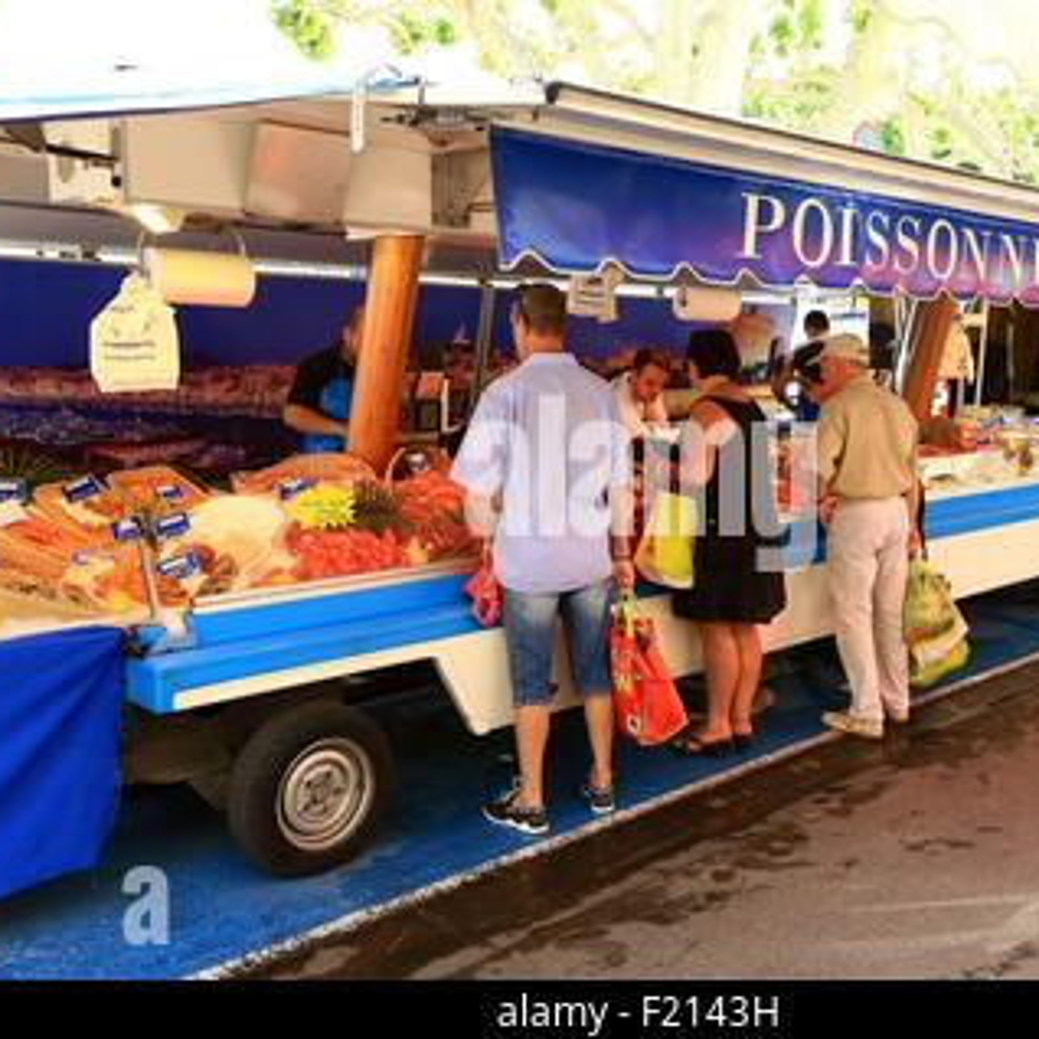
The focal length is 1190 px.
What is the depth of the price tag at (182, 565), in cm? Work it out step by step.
Endpoints: (157, 569), (200, 562)
Physical span ≈ 14.5 cm
Apparent span = √((200 − 157)² + (569 − 562)²) = 44 px
Distance = focal length × physical span ÷ apparent span = 1190 × 14.5 ÷ 44 = 392.2 cm
